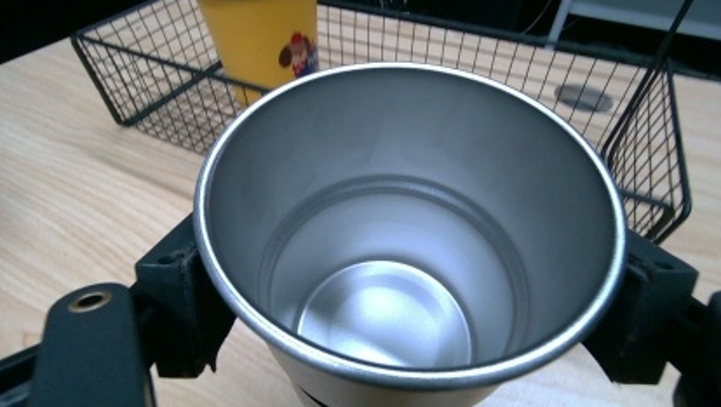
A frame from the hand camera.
Report the depth value at point (544, 371).
7.1in

Who is nearer to the camera, the yellow cup seen at (256, 37) or point (138, 148)?
the yellow cup seen at (256, 37)

Relative to the camera, is point (711, 96) nearer than point (269, 46)? True or false?
false

